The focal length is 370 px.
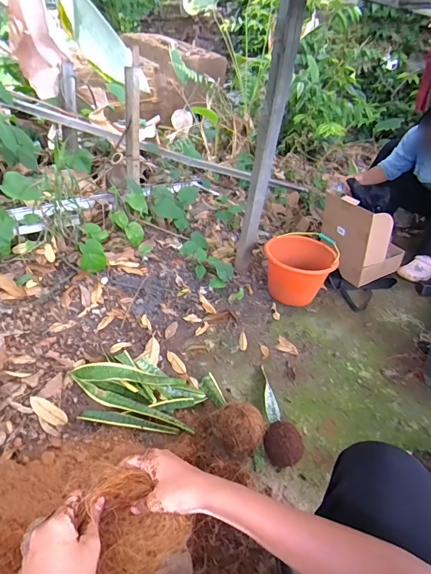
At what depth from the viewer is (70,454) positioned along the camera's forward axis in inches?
34.62

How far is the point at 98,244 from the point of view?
1.332 meters

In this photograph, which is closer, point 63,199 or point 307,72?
point 63,199

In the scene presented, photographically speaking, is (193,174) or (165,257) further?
(193,174)

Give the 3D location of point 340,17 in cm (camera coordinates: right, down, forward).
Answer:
(78.1, -168.6, 230.8)

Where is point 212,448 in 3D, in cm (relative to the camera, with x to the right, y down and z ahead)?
(-0.7, 40.1, 91.7)

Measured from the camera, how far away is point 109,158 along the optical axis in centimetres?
175.6

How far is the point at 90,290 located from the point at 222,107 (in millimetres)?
1477

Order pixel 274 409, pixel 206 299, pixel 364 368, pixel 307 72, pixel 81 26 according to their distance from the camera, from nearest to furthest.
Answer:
pixel 274 409, pixel 364 368, pixel 206 299, pixel 81 26, pixel 307 72

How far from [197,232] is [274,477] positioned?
1017mm

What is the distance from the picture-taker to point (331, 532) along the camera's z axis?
1.229ft

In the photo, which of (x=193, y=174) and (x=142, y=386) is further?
(x=193, y=174)

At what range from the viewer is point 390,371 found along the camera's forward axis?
1143mm

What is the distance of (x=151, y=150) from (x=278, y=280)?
3.046ft

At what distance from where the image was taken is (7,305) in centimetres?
117.5

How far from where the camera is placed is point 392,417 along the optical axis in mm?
1007

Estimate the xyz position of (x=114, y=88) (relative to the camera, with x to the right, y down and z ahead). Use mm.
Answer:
(-491, -965, 1796)

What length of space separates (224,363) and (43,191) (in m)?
0.796

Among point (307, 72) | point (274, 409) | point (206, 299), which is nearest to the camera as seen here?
point (274, 409)

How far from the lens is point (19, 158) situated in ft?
4.858

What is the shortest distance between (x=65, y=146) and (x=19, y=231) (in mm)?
648

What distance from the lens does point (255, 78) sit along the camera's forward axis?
2306mm

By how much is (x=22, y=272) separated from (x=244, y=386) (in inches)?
33.35
